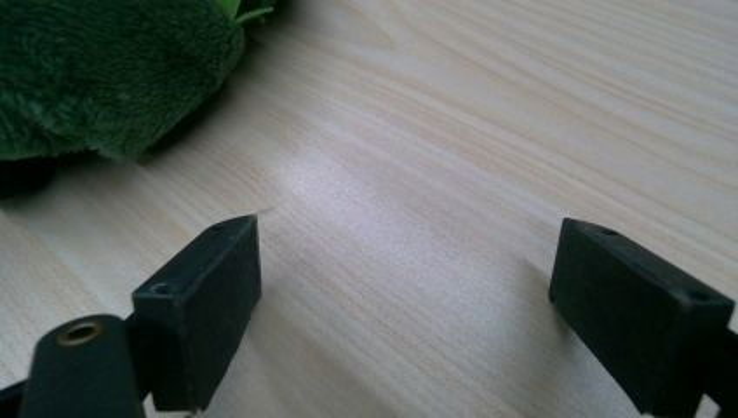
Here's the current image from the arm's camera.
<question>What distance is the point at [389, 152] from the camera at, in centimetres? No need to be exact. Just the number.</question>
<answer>13</answer>
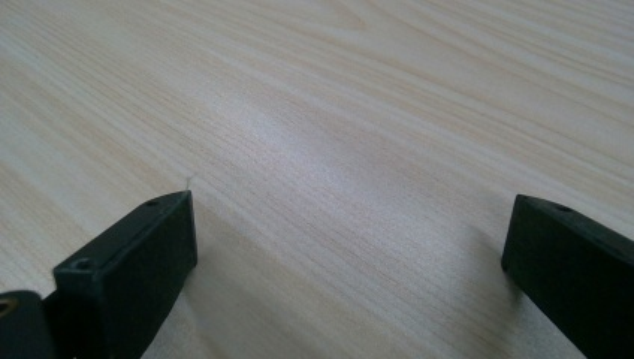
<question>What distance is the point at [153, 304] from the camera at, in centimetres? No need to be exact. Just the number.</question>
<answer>6</answer>
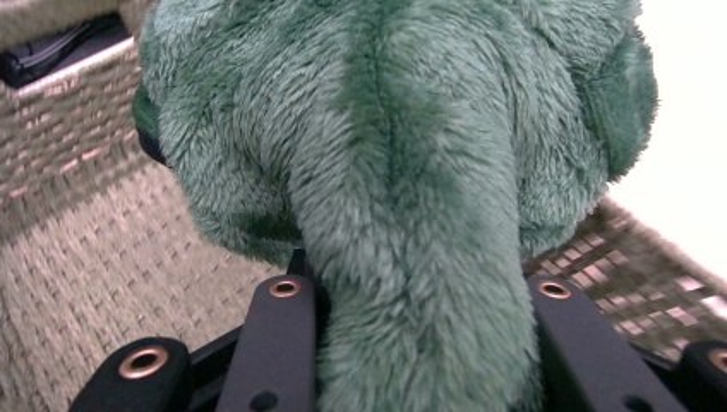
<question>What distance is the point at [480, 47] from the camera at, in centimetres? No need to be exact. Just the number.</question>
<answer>8</answer>
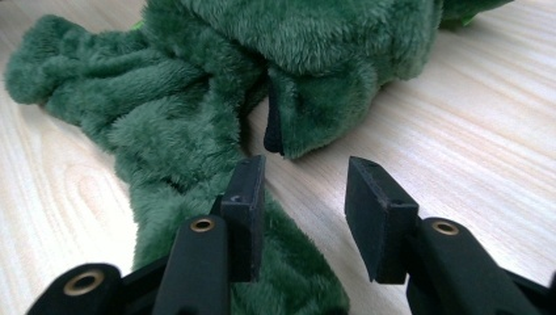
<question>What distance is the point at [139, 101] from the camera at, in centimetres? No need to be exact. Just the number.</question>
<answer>14</answer>
